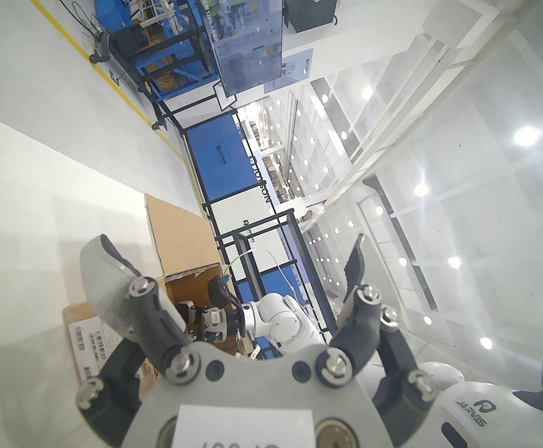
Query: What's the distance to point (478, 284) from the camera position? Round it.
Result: I'd estimate 3.9 m.
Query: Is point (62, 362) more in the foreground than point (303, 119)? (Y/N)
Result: Y
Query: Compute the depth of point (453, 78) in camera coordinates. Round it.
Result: 4.0 m from the camera.
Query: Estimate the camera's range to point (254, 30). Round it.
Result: The camera is 2.0 m from point (254, 30).
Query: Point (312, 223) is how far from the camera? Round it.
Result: It's 6.1 m away.
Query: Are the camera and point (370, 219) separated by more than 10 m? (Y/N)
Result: N
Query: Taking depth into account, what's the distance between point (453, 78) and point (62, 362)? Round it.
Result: Roughly 6.8 m in a straight line.
